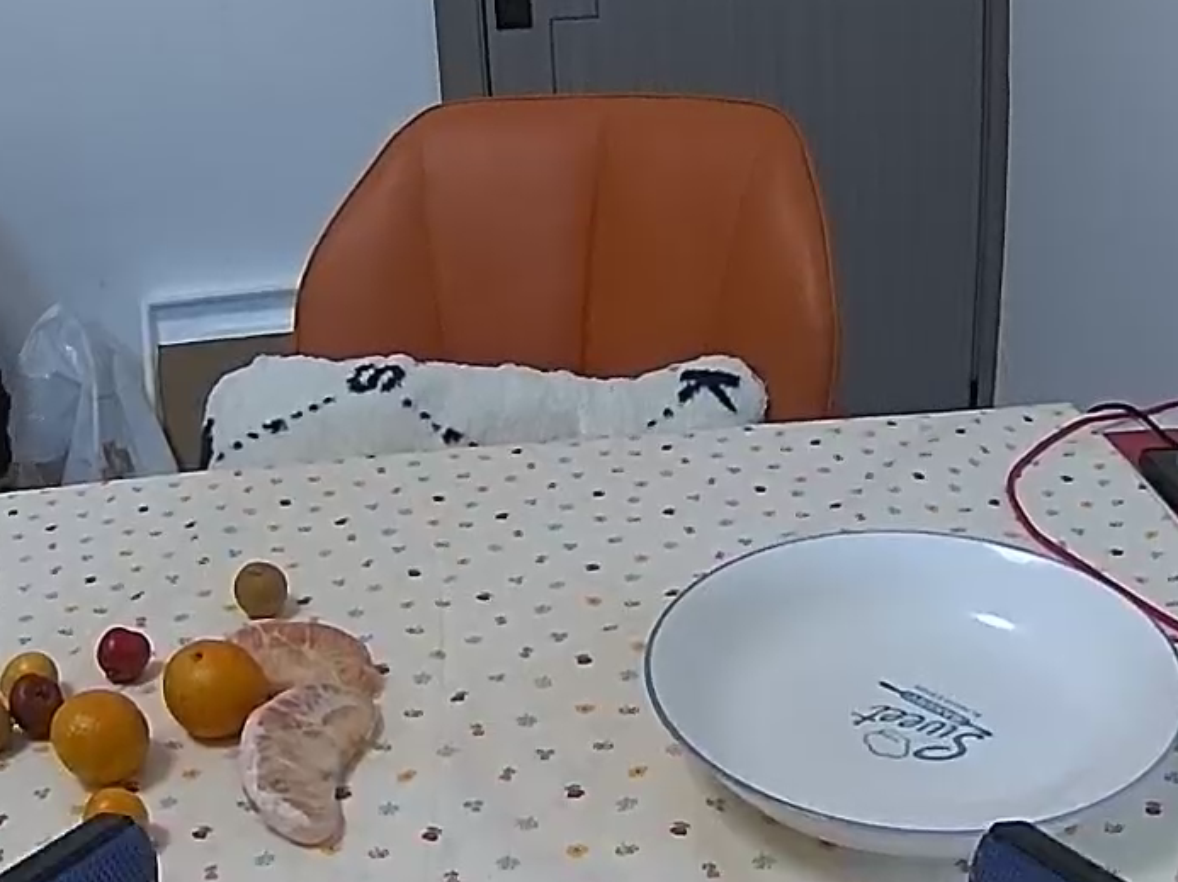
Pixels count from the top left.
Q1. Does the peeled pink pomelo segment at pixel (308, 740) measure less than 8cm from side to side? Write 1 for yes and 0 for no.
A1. 1

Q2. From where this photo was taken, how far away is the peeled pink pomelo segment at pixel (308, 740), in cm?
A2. Close to 48.6cm.

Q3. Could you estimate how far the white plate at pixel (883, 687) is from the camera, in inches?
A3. It's roughly 20.0in from the lens.

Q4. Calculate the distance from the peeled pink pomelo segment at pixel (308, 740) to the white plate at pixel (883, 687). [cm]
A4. Close to 23.3cm.

